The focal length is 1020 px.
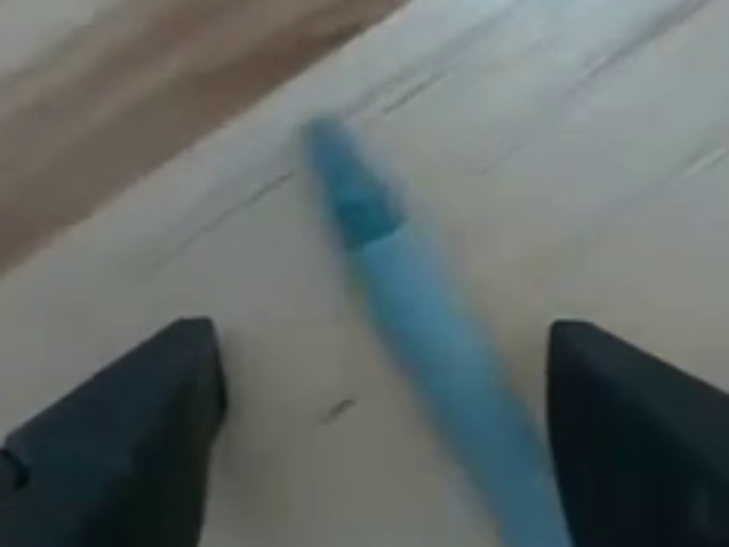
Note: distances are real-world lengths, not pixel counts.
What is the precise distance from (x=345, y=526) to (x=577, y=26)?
0.058 m

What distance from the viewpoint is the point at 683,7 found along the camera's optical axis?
0.105 metres

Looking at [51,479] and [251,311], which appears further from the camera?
[251,311]

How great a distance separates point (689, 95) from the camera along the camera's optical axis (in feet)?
0.350

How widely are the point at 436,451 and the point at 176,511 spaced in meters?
0.032

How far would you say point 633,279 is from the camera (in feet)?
0.357

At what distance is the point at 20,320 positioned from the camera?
104 millimetres

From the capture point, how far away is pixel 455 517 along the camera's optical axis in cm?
11.1

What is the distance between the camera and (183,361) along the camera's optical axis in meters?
0.093

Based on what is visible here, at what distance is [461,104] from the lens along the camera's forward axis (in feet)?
0.344

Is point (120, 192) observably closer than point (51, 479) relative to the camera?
No

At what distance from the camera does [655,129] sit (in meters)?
0.107

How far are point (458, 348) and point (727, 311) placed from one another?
0.095ft

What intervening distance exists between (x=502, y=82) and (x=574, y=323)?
0.026 metres

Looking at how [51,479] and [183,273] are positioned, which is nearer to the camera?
[51,479]

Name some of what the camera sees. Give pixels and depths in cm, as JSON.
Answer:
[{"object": "grey-blue pen", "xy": [427, 351], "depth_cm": 10.7}]

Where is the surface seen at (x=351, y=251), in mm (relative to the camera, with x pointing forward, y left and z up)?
(105, 1, 2)

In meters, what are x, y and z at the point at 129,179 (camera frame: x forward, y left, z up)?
(0.103, 0.024, 0.010)
